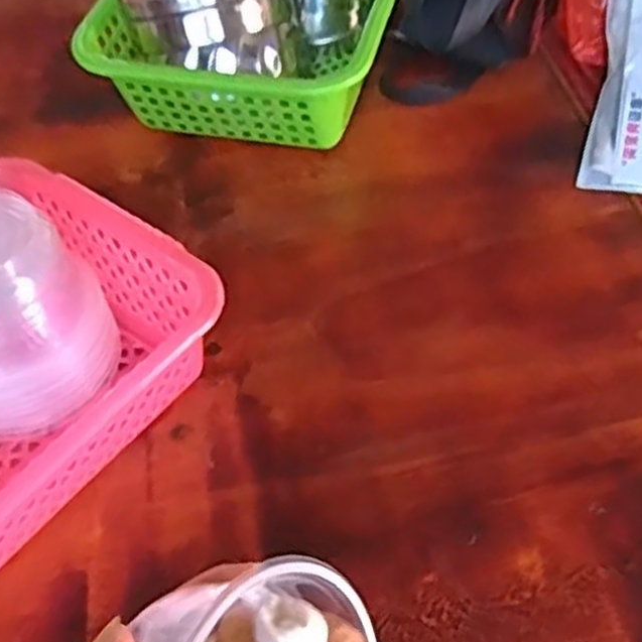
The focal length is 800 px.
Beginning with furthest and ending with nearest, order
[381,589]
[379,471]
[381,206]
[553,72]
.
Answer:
[553,72] > [381,206] > [379,471] > [381,589]

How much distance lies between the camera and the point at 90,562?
1.481ft

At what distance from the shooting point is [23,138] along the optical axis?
2.252 feet

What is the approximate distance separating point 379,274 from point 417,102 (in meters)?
0.19

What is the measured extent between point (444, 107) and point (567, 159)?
4.55 inches

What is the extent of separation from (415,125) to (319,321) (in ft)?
0.69

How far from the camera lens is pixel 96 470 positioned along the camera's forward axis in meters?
0.48

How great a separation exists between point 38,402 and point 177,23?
300mm

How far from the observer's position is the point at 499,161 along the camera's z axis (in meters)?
0.62

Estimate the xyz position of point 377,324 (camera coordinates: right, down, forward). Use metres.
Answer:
(0.038, 0.003, 0.533)

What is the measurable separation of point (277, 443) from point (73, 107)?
38.1 cm

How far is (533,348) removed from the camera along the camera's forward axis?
0.50m

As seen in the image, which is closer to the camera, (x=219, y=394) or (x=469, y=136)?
(x=219, y=394)

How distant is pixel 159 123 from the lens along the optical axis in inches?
26.10

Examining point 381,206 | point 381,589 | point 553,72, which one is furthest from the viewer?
point 553,72

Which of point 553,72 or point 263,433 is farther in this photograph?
point 553,72

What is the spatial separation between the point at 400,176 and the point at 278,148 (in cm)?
10.1

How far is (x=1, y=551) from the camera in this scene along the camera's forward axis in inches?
17.11

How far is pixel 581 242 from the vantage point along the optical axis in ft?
1.82

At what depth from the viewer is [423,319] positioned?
1.740ft

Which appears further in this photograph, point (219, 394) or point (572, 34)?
point (572, 34)

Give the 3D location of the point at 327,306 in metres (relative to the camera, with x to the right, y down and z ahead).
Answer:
(0.005, -0.009, 0.549)

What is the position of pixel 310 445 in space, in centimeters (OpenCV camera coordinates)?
(-0.6, 7.6, 48.2)
